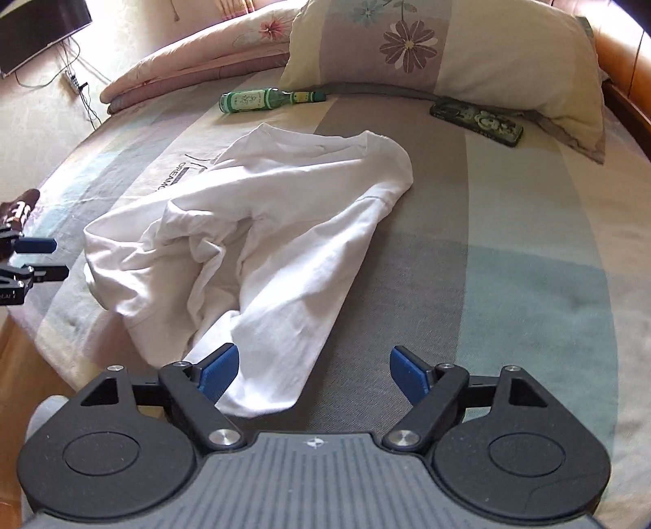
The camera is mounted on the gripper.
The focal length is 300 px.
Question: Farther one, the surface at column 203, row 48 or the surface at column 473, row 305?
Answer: the surface at column 203, row 48

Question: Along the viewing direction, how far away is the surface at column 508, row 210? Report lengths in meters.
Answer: 0.287 m

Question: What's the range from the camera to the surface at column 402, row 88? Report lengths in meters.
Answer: 0.476 m

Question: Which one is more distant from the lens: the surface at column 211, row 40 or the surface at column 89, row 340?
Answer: the surface at column 211, row 40

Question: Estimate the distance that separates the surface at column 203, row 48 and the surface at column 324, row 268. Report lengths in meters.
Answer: 0.964 m

